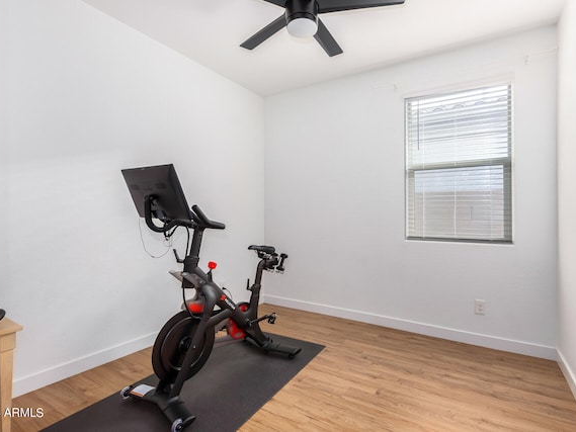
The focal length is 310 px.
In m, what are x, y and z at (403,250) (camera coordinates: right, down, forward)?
(1.15, 0.34, 3.08)

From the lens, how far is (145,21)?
252 centimetres

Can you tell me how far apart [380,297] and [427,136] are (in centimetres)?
169

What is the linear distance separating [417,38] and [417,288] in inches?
89.0

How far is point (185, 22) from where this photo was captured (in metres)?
2.51

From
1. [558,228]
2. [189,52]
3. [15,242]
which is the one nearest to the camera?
[15,242]

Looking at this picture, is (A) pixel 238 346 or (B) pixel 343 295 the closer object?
(A) pixel 238 346

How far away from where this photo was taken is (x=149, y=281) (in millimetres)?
2750

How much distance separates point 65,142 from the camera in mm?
2212

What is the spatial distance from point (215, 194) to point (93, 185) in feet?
3.91

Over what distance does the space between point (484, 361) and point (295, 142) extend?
9.36 ft

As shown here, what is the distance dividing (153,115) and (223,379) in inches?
87.2

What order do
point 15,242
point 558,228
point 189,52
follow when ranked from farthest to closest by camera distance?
1. point 189,52
2. point 558,228
3. point 15,242

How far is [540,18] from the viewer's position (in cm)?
237

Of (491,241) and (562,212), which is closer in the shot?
(562,212)

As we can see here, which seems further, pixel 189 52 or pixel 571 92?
pixel 189 52

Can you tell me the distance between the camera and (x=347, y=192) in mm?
3411

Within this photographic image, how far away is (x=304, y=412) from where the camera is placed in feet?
6.08

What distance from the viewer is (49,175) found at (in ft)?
7.00

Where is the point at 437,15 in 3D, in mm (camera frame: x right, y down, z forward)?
(1145, -1529, 2367)

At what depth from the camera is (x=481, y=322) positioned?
8.90 ft

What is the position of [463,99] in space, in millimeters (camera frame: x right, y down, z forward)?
(1617, -1073, 2854)

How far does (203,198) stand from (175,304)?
1.05 meters
